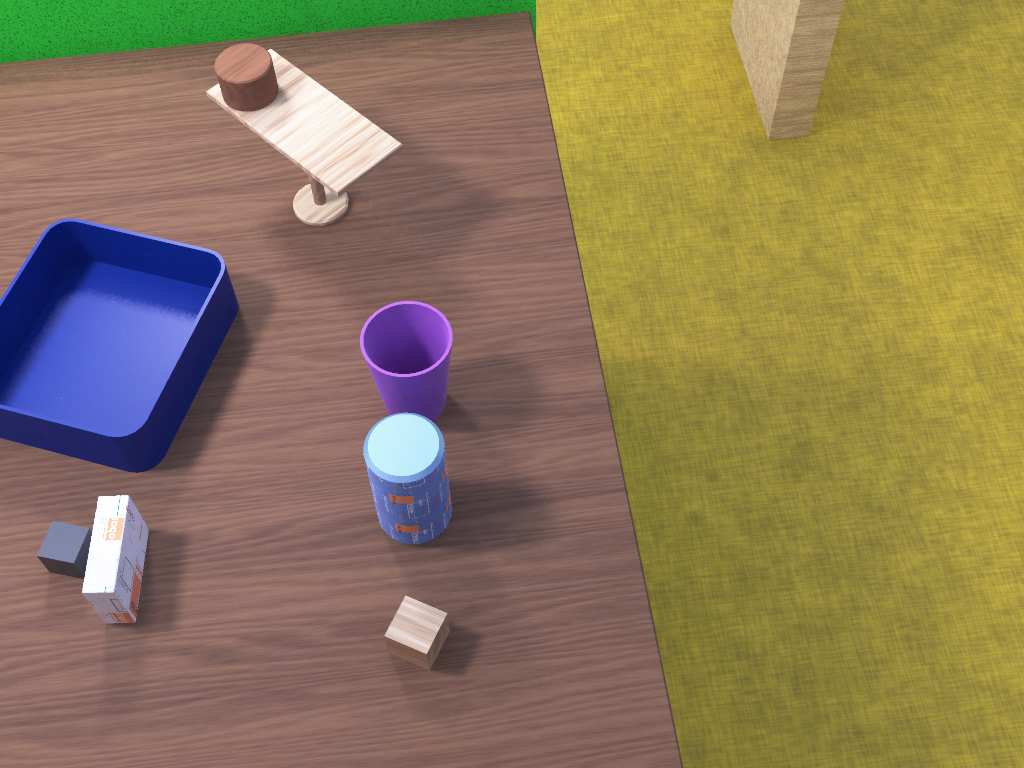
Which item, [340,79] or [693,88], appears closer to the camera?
[340,79]

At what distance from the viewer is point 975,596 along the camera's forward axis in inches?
74.71

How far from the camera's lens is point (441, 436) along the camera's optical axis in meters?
1.014

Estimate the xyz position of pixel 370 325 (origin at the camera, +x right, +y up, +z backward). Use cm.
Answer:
(-12.5, 5.2, -109.9)

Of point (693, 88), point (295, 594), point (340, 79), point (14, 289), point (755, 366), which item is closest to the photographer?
point (295, 594)

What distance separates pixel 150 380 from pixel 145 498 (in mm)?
126

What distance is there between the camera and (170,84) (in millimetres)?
1406

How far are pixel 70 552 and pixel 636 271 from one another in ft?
4.518

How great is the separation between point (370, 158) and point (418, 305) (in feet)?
0.531

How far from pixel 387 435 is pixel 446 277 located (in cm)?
28.6

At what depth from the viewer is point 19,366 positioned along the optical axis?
1196mm

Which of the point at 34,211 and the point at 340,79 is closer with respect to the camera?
the point at 34,211

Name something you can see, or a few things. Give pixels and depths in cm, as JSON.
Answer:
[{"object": "block", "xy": [417, 633], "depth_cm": 100.7}, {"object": "cylinder", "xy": [246, 77], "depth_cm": 117.0}]

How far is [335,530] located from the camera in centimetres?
110.1

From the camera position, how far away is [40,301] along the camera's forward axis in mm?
1224

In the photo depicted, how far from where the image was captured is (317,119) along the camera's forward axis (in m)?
1.194

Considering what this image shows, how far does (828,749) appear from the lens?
177.4 cm

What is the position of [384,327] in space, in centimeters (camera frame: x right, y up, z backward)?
(-11.5, 5.1, -111.8)
